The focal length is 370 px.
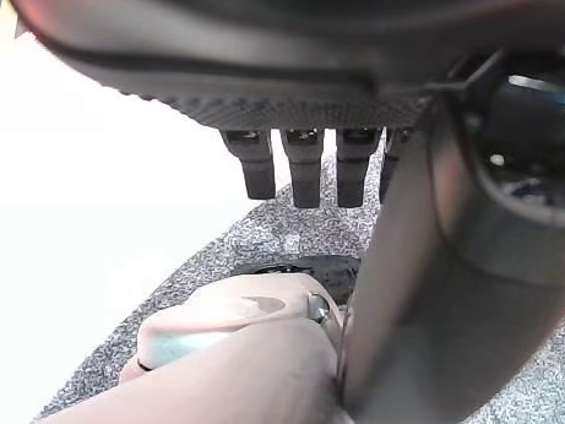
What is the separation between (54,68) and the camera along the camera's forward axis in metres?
0.538

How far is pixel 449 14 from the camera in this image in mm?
49

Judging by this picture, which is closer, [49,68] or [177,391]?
[177,391]

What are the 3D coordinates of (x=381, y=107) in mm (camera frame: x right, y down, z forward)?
(20, -21, 74)

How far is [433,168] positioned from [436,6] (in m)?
0.023

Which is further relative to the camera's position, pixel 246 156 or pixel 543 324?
pixel 246 156

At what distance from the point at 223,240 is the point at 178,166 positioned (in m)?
0.116

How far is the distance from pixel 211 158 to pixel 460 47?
1.556 ft

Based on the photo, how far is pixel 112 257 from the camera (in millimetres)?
494

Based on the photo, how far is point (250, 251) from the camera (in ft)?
1.620

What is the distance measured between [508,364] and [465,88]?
58mm

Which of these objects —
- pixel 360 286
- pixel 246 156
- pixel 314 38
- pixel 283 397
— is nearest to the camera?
pixel 314 38

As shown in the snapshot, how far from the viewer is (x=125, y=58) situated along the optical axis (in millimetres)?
65

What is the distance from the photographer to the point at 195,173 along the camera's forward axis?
506 millimetres

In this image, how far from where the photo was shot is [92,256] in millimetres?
495

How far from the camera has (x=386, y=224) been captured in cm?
7.8

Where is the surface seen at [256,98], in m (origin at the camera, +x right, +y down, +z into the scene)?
(-0.005, -0.022, 0.074)

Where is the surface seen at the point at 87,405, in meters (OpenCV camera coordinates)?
(-0.054, 0.054, 0.107)

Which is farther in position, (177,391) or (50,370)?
(50,370)

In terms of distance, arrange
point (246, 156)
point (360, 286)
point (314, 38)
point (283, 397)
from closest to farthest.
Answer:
point (314, 38) → point (360, 286) → point (283, 397) → point (246, 156)

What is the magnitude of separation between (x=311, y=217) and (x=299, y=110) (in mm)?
418

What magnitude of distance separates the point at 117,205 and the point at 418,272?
498 mm

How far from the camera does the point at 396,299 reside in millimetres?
77
